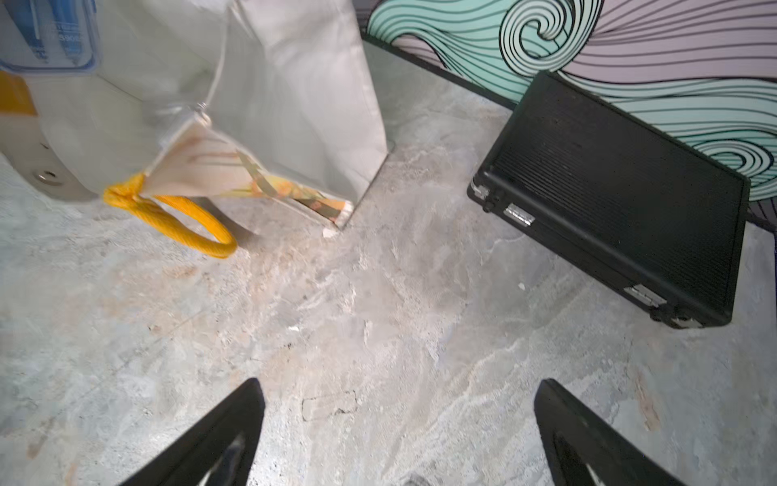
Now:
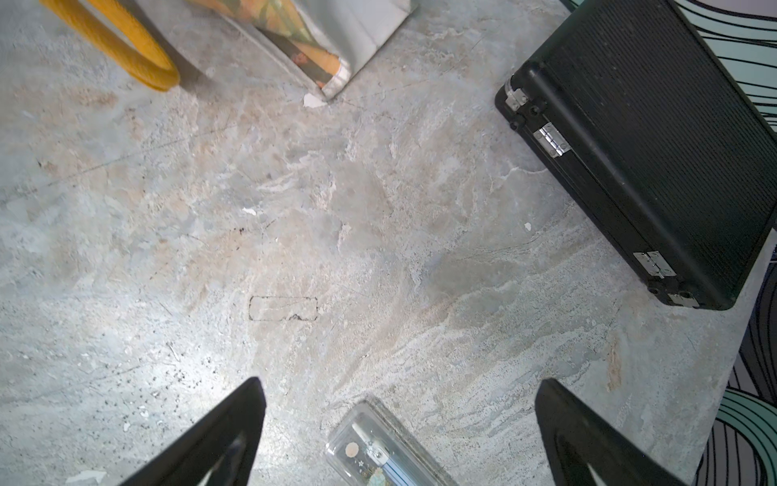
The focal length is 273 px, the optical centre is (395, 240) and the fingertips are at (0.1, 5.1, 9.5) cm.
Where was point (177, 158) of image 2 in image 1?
[239, 300]
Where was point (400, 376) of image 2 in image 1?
[438, 451]
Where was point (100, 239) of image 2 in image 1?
[190, 376]
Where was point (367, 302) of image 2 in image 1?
[396, 385]
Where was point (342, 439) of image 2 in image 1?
out of view
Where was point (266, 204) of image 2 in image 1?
[305, 320]
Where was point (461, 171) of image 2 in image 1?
[453, 254]
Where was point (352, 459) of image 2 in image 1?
out of view
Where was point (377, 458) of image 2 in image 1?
out of view
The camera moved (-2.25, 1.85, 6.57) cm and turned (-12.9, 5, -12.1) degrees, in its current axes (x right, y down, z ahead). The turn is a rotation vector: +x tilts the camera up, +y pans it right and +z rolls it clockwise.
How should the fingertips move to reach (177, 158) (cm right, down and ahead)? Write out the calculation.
Same point in image 1: (239, 300)
Lens distortion: small, but non-square pixels can throw off triangulation
Depth ≈ 23.0 cm
Right of the camera ≈ -18.5 cm
Down from the camera ≈ -6.5 cm
Offset = (right, down, depth) - fingertips = (-18.5, -6.5, 23.0) - (0.1, 5.1, 9.5) = (-18.6, -11.6, 13.5) cm
If I closed now, would that point be between the fingertips? no
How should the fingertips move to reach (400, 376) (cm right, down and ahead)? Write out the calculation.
Same point in image 1: (438, 451)
Lens distortion: small, but non-square pixels can throw off triangulation
Depth ≈ 25.1 cm
Right of the camera ≈ 0.5 cm
Down from the camera ≈ 11.6 cm
Offset = (right, down, depth) - fingertips = (0.5, 11.6, 25.1) - (0.1, 5.1, 9.5) = (0.4, 6.5, 15.6) cm
If I closed now, would that point be between the fingertips? no
